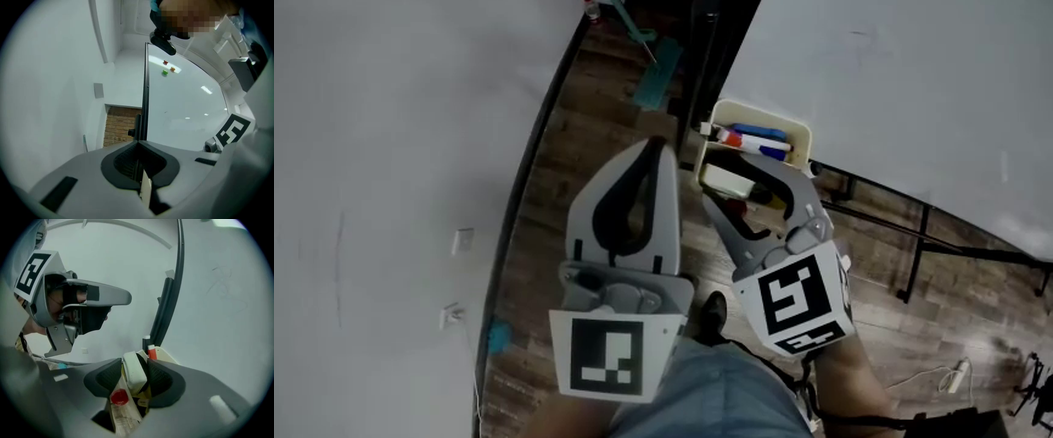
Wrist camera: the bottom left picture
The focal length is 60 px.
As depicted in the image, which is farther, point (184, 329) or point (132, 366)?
point (184, 329)

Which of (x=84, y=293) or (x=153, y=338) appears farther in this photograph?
(x=153, y=338)

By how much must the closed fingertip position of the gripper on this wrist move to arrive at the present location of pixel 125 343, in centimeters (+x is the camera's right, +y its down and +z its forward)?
(-14.8, 15.6, 75.4)

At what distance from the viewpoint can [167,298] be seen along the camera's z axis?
0.128 m

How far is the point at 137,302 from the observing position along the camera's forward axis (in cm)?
72.3

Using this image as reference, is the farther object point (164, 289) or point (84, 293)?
point (164, 289)

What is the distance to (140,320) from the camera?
81.8 centimetres

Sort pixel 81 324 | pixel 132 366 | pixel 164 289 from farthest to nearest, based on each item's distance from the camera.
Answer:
pixel 164 289, pixel 81 324, pixel 132 366

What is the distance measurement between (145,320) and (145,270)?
0.618 metres

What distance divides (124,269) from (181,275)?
69.5cm

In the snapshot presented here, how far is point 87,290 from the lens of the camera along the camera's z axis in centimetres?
6.2

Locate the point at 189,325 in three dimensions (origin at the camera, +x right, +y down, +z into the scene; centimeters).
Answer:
(9.5, -0.4, 9.8)

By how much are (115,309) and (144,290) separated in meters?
0.394

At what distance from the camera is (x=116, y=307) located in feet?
2.166

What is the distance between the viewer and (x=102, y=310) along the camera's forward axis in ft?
0.385

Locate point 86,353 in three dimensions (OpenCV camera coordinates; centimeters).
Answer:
(-67.3, 33.4, 69.6)

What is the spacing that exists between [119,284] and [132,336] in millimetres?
636

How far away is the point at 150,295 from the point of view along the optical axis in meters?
0.738

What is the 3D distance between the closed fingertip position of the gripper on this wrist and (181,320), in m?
0.116

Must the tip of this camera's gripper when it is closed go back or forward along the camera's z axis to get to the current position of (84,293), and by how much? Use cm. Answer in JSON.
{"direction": "back", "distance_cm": 4.4}

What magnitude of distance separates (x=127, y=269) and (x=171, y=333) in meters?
0.767

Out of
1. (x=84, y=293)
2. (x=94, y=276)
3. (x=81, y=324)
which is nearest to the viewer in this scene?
(x=84, y=293)

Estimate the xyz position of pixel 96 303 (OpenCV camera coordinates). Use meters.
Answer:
(-0.054, -0.032, 0.075)

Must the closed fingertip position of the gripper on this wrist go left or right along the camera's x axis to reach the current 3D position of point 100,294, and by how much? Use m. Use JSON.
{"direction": "left", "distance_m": 0.041}

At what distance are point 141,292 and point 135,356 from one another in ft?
2.451

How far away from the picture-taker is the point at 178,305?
0.115 meters

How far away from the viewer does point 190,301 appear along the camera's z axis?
0.094 metres
